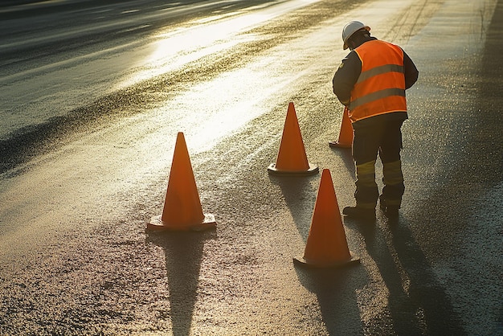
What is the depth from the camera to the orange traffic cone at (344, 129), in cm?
1519.8
